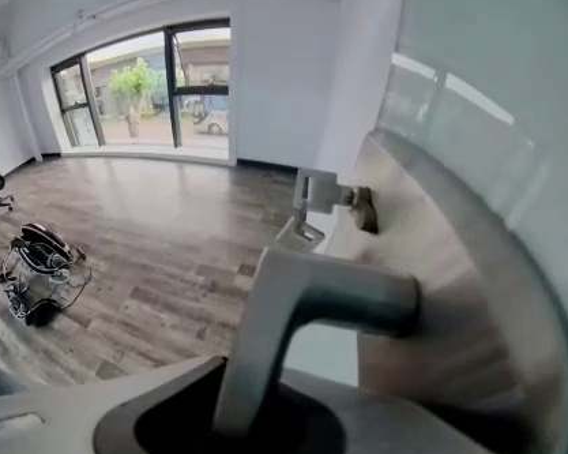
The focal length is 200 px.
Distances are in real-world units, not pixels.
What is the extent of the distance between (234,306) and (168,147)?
2719 mm

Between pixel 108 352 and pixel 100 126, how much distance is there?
153.13 inches

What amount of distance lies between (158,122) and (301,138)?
6.931 ft

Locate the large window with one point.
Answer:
[150, 89]

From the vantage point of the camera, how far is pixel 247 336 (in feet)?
0.19

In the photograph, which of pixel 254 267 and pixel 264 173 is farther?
pixel 264 173

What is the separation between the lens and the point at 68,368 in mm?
543

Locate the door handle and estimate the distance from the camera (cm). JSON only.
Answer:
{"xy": [334, 295], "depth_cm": 6.5}

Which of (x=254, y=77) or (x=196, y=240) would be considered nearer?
(x=196, y=240)

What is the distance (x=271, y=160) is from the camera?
2587mm

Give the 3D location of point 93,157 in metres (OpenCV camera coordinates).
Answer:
(-3.127, -1.335, 2.534)

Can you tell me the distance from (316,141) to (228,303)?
2006 millimetres

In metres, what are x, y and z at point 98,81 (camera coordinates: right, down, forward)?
(-2.738, -2.525, 2.162)

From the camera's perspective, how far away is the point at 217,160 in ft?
8.52

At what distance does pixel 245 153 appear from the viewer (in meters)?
2.57

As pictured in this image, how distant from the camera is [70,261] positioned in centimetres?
99.9

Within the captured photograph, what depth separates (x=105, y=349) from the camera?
0.70 metres

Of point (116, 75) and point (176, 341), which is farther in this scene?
point (116, 75)

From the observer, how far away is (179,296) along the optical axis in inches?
42.51
